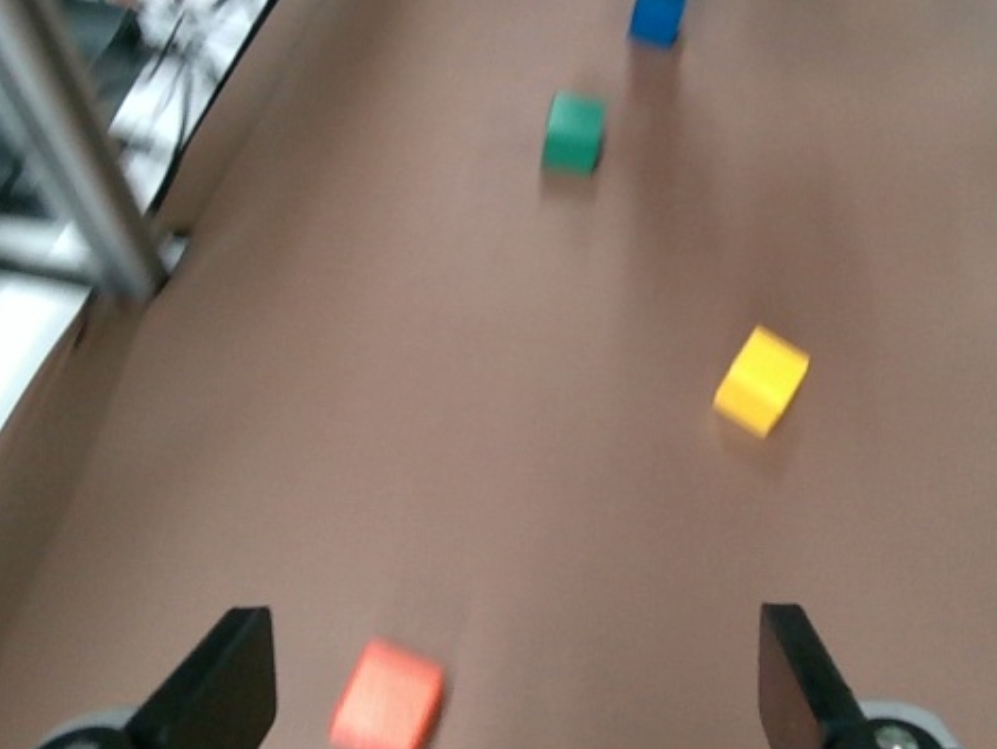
how far till the fingertips are even with the red block at (391, 697)
Give it in inches.
=> 11.4 inches
The red block at (391, 697): lateral and vertical shift needed to align the TCP in inches?
=> left by 3.7 inches, down by 7.3 inches
